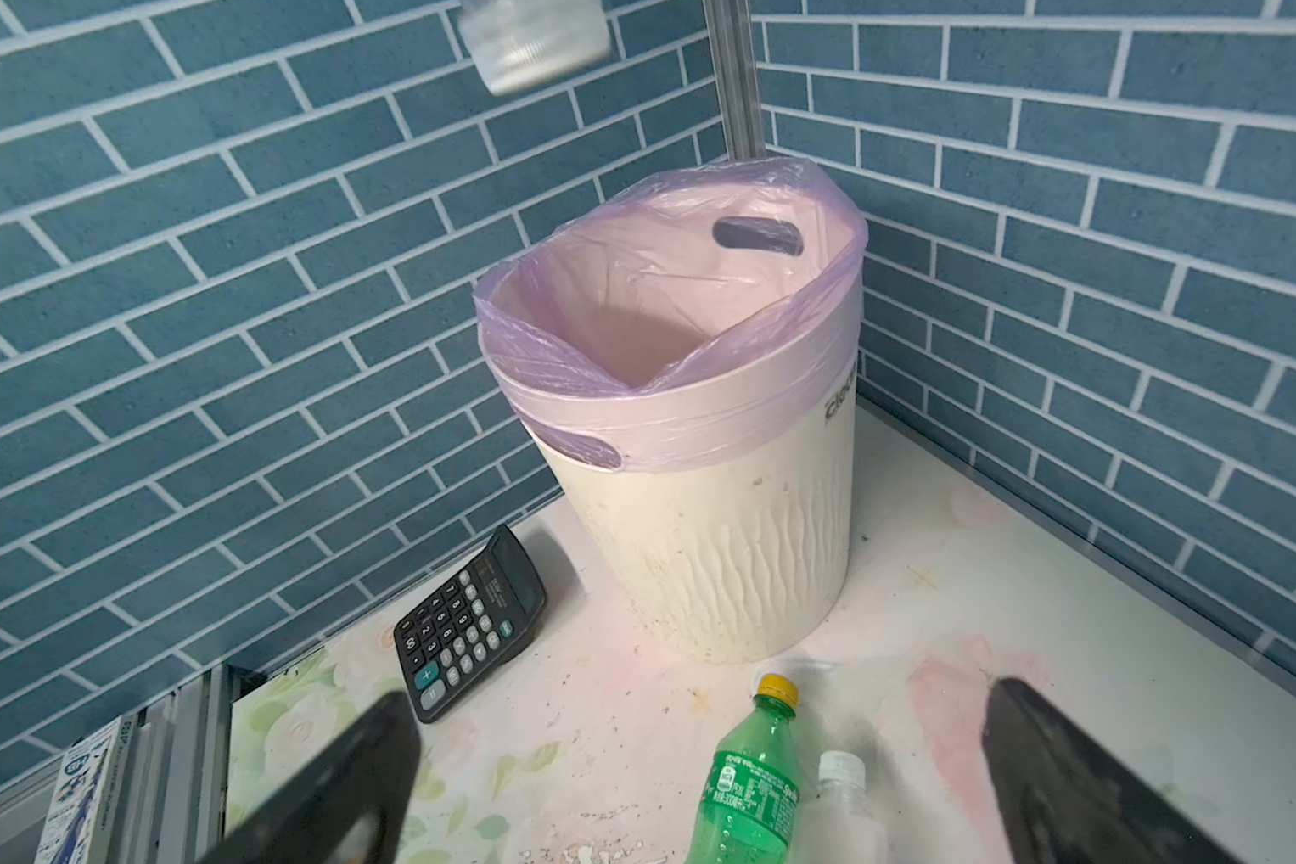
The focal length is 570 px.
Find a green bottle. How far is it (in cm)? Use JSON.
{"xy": [751, 792], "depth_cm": 36.9}
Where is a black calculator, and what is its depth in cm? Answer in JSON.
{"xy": [462, 632], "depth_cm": 54.9}
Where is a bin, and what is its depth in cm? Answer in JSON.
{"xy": [666, 332], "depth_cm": 56.8}
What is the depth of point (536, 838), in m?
0.429
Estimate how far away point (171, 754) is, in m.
0.540
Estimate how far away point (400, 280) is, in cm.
54.6
